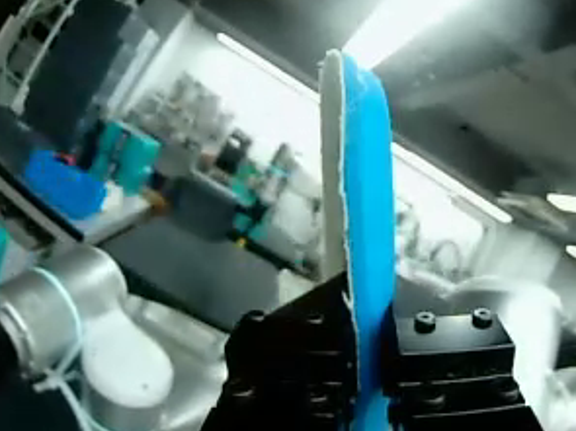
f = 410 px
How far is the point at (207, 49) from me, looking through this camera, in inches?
204.5 inches
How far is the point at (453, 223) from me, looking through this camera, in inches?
215.0 inches
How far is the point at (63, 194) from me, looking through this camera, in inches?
58.7 inches
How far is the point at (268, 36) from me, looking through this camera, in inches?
198.2 inches
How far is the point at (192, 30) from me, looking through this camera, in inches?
205.0 inches
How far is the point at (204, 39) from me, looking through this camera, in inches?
205.0 inches
